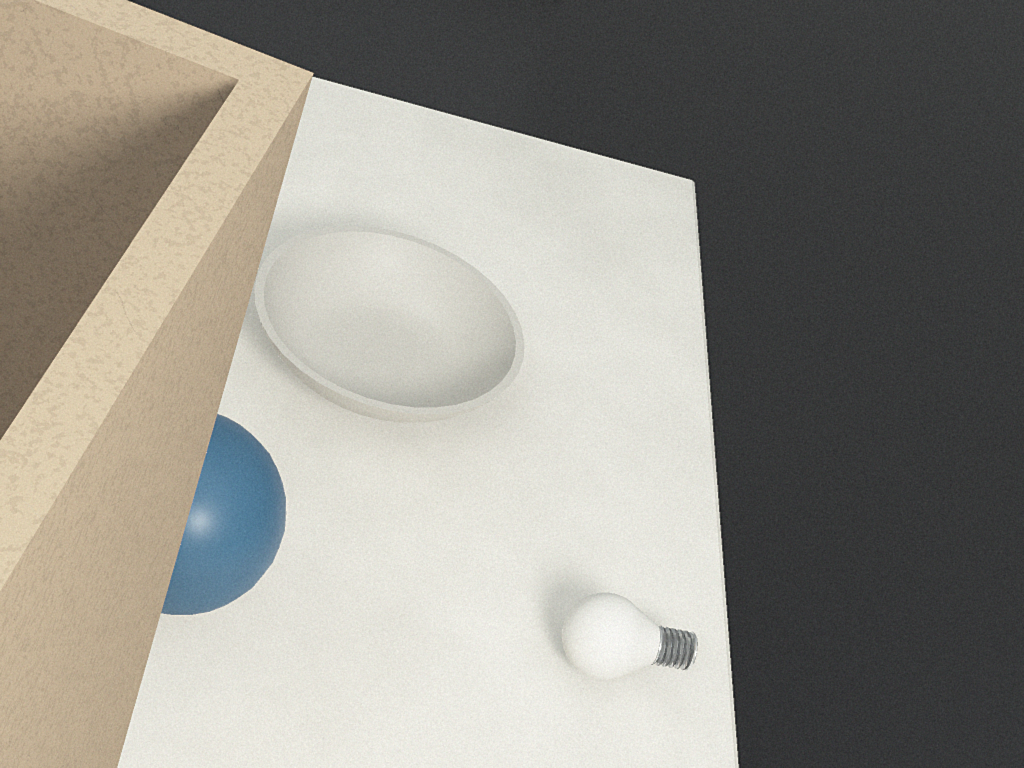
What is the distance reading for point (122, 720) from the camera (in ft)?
1.559

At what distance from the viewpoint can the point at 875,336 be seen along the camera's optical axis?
2033 mm

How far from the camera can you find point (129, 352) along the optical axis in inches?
11.76

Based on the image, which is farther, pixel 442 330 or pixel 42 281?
pixel 442 330

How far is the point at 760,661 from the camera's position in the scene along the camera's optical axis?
163.8 cm

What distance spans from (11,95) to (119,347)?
3.76 inches

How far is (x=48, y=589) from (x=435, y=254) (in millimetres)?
387

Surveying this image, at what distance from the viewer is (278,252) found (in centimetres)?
64.6

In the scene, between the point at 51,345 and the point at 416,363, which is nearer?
the point at 51,345

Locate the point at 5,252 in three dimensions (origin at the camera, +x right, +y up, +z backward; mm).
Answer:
(-102, 26, -396)

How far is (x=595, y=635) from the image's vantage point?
565 millimetres

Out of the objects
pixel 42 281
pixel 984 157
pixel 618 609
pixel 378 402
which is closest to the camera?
pixel 42 281

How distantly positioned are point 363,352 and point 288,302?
3.0 centimetres

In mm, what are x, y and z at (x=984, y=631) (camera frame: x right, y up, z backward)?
(419, -219, -1750)

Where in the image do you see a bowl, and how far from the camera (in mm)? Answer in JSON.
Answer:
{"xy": [388, 324], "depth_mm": 665}

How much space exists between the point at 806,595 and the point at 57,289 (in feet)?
4.511

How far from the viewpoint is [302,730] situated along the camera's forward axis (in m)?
0.535

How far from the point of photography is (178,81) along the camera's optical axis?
363mm
